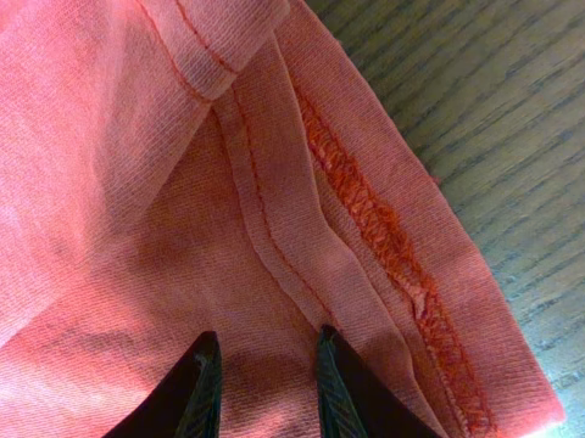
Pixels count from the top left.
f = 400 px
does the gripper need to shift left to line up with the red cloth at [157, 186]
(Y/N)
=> Y
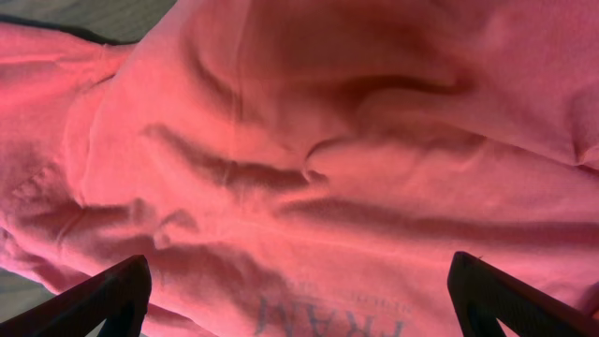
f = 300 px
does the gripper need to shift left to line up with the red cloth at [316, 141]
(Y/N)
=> N
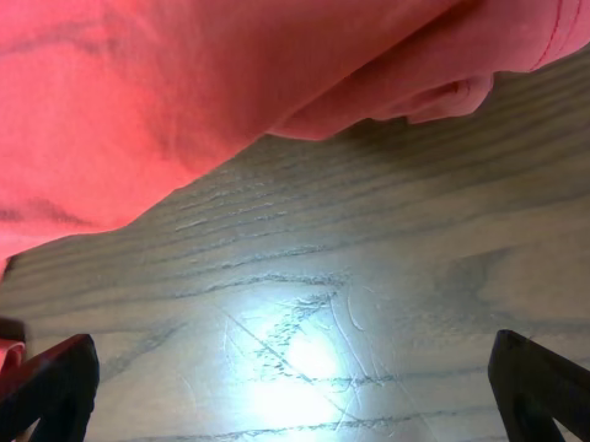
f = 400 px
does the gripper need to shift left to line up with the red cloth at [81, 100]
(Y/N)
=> Y
